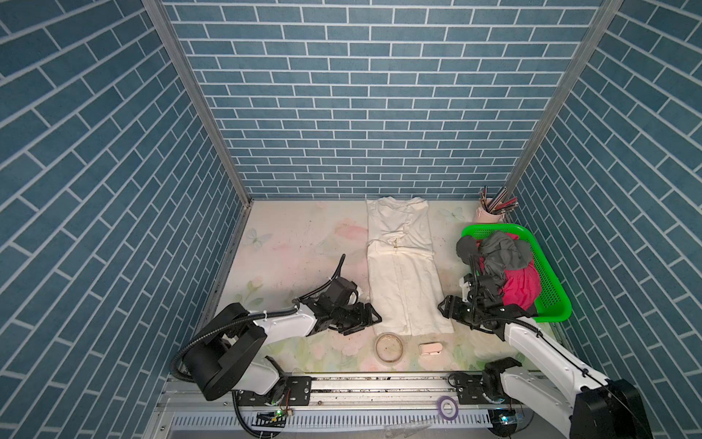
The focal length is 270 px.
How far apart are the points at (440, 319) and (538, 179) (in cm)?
65.2
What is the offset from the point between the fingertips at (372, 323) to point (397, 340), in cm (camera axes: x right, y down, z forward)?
7.5, 4.4, -1.5
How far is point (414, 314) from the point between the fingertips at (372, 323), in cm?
14.9
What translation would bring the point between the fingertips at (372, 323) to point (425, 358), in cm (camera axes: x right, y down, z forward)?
15.8, 9.2, -3.5
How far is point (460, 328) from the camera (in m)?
0.871
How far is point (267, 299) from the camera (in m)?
0.940
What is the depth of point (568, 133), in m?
0.877
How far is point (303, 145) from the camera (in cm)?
105.6
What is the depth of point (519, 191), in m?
1.167
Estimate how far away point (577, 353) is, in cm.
84.8
